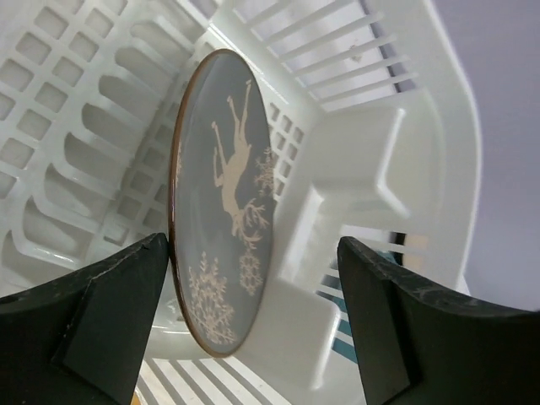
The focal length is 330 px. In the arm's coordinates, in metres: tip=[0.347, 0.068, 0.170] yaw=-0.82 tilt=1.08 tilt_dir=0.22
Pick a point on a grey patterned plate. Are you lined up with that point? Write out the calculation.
Grey patterned plate: pixel (201, 193)
Going straight down, the gripper lands at: (204, 236)
Error right in the picture ≈ -0.004 m
Error up in the picture ≈ 0.023 m
Picture right, in the arm's axes = (cos(yaw), sin(yaw)) = (cos(-0.82), sin(-0.82)) = (0.682, -0.731)
Picture up, in the arm's axes = (-sin(yaw), cos(yaw)) = (0.731, 0.682)
Move = error right × picture right + error up × picture up = -0.004 × (0.682, -0.731) + 0.023 × (0.731, 0.682) = (0.014, 0.019) m
New position = tip + move = (0.347, 0.068) + (0.014, 0.019) = (0.361, 0.087) m
Length of the move = √(0.014² + 0.019²) = 0.024 m
Lined up (within 0.02 m)? 0.024 ≥ 0.02, so no
